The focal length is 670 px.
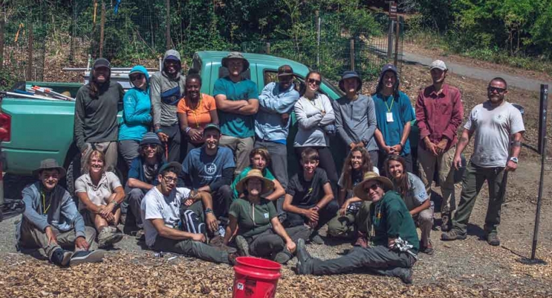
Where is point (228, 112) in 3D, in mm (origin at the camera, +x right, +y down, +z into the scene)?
(-576, -442, 8234)

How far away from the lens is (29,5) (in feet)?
64.6

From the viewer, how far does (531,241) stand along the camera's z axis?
27.9 ft

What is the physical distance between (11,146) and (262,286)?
466 cm

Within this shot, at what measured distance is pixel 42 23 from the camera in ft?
59.2

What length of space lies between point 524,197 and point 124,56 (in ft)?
33.1

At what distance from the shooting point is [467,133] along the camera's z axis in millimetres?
8320

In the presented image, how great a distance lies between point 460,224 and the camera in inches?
329

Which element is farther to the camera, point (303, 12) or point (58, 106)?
point (303, 12)

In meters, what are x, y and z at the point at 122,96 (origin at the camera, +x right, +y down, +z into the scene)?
(-1.91, -0.66, 8.41)

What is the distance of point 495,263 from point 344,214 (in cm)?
178

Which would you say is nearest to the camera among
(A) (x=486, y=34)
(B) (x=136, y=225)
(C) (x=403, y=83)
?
(B) (x=136, y=225)

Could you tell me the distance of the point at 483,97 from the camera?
15.2 metres

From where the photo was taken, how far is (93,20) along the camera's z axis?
56.1 ft

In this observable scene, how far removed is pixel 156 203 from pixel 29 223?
50.9 inches

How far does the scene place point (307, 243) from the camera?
25.9ft

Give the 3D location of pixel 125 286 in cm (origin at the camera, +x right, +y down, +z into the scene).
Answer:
(-134, 122, 598)

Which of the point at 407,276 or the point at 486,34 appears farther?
the point at 486,34

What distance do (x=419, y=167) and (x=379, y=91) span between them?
112 centimetres

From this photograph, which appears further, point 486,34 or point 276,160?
point 486,34

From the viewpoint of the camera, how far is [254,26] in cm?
1878

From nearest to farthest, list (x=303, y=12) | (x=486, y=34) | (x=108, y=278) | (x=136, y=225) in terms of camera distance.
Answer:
(x=108, y=278) → (x=136, y=225) → (x=303, y=12) → (x=486, y=34)

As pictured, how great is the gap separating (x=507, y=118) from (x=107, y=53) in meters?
11.0
